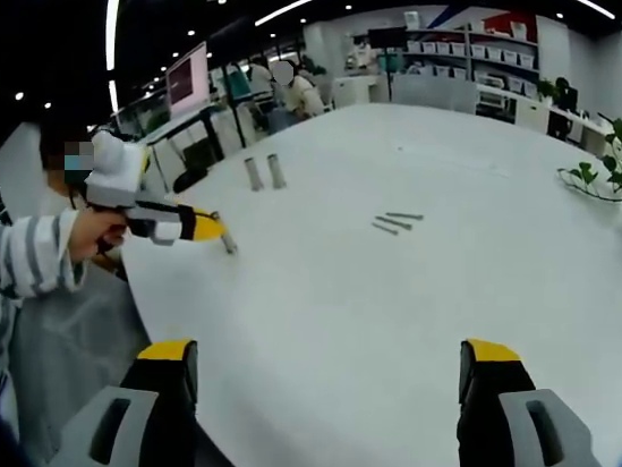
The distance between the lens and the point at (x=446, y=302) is 0.200 meters.
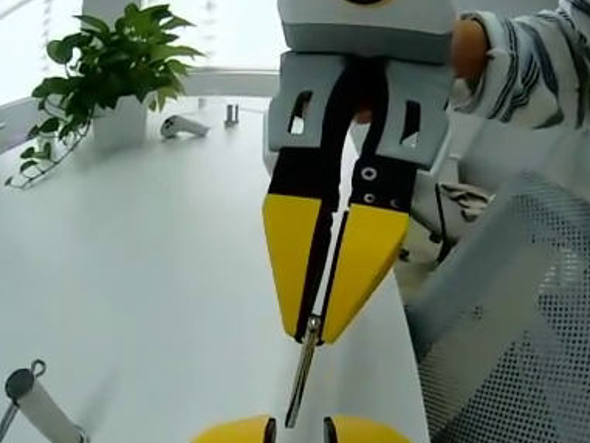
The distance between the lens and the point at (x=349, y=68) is 0.139 meters.
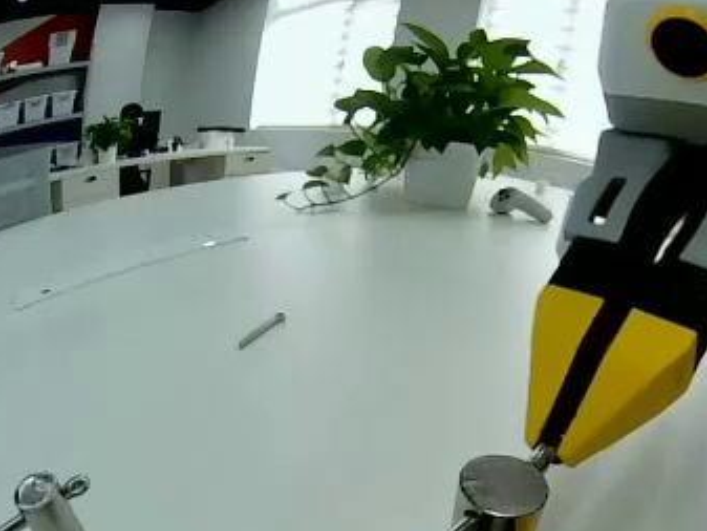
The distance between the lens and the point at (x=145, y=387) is 0.228 meters.
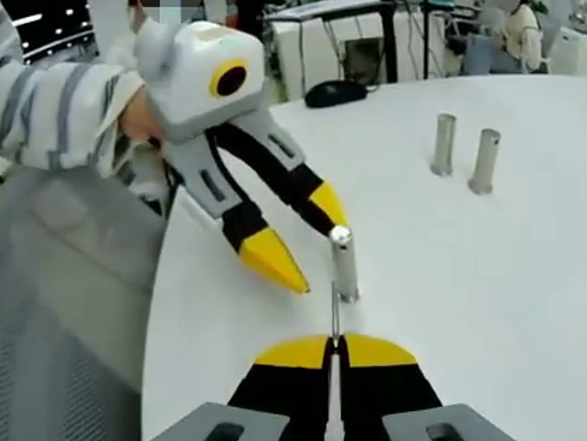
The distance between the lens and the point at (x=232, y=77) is 0.162 meters.
